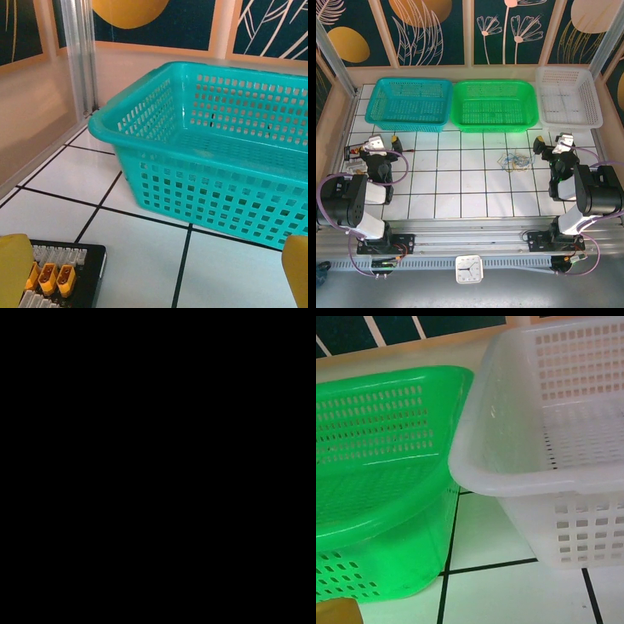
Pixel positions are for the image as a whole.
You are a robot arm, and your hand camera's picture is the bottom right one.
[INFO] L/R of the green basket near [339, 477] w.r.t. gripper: left
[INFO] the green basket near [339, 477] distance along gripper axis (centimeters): 27.9
